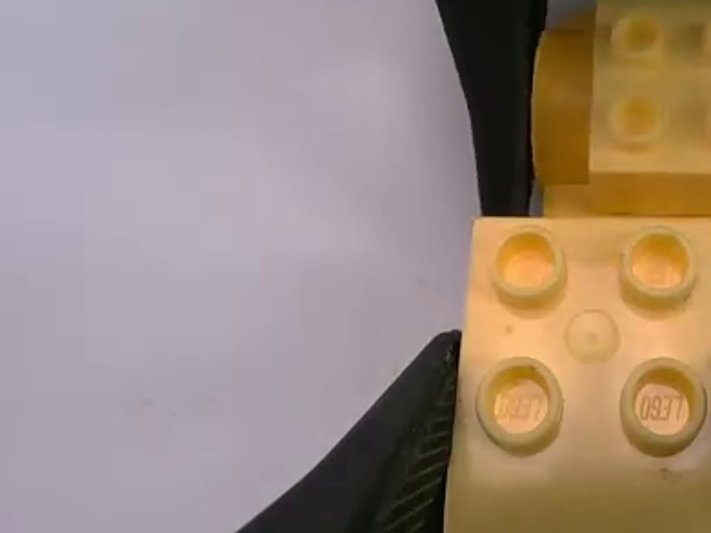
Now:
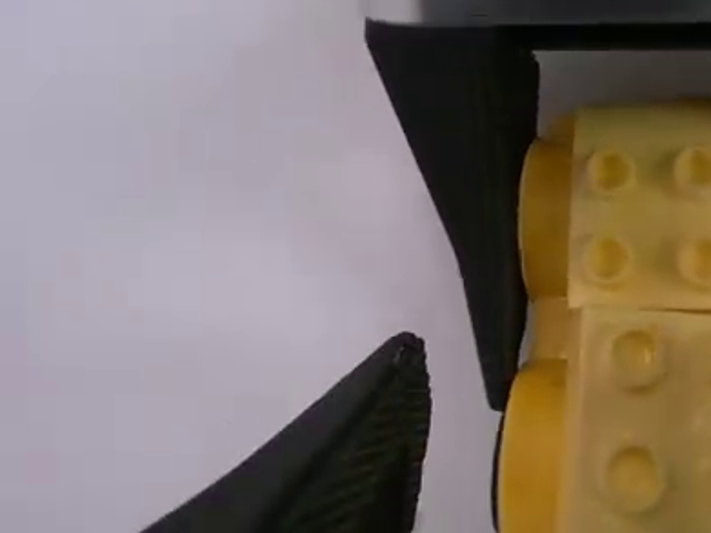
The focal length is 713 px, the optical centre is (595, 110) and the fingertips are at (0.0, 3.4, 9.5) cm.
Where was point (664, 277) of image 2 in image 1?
[695, 138]
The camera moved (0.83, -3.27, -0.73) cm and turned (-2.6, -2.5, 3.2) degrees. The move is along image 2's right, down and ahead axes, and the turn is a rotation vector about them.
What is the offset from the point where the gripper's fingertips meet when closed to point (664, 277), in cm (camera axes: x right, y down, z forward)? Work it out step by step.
In image 1: (695, 138)
Lens distortion: small
Corrected for the turn = (695, 138) rotated by (2.6, 2.5, -3.2) degrees = (727, 99)
Parallax in y = 99 - 277 = -178 px
Pixels from centre = 99 - 110 = -11 px
Depth = (focal length × move down - pixels from centre × move ahead) / parallax = (713 × (-3.27) - (-11) × (-0.73)) / (-178) = (-2331.51 - 8.03) / (-178) = -2339.54 / (-178) = 13.1 cm
Right of the camera = (x - centre x) × depth / focal length = (664 - 595) × 13.1 / 713 = 1.3 cm
Down from the camera = (y - centre y) × depth / focal length = (277 - 110) × 13.1 / 713 = 3.1 cm
From the fingertips = (right, down, depth) - fingertips = (1.3, 3.1, 13.1) - (0.0, 3.4, 9.5) = (1.3, -0.3, 3.6) cm
Would the fingertips close on that exact spot? no
